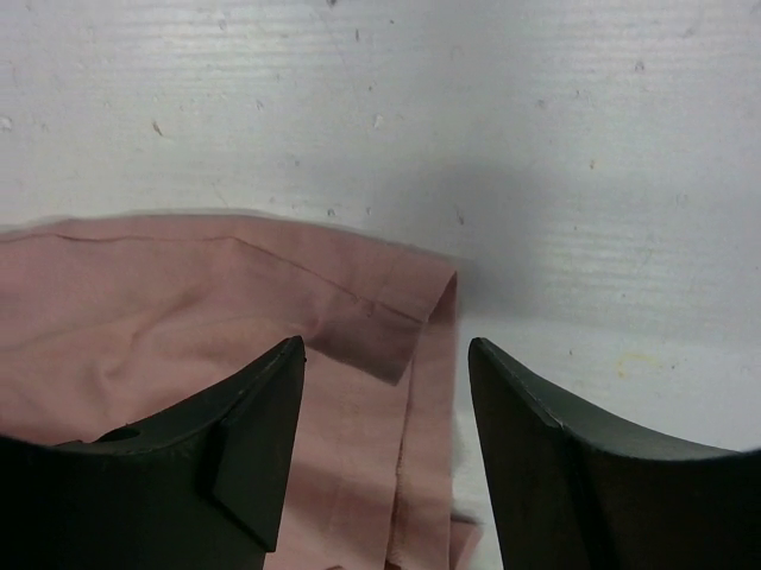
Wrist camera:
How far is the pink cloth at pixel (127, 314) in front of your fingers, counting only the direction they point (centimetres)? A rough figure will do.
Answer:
4 cm
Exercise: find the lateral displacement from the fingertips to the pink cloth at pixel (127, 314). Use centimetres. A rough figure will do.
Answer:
left by 11 cm
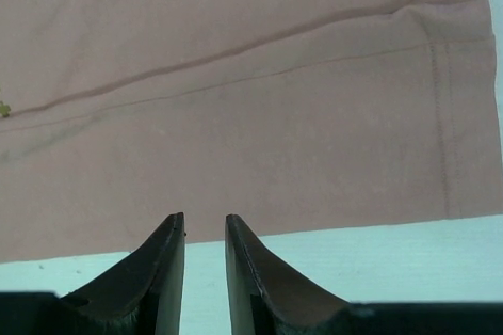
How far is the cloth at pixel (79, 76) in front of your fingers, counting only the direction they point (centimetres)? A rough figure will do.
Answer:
12 cm
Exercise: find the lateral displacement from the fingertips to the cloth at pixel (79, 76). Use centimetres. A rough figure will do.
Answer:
left by 7 cm
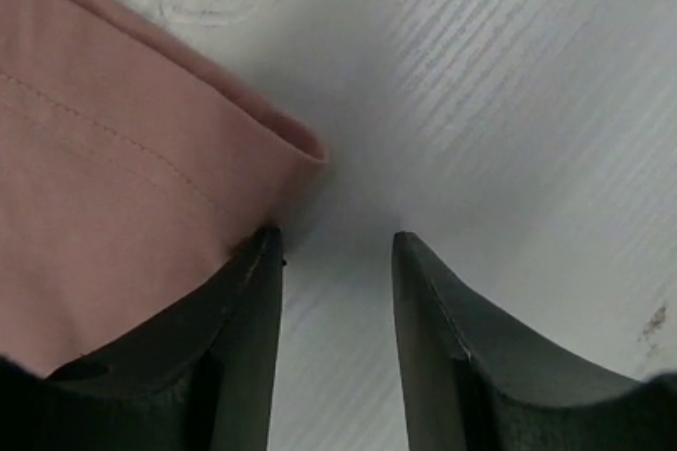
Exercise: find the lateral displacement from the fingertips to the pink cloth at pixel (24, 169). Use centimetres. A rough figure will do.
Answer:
left by 7 cm
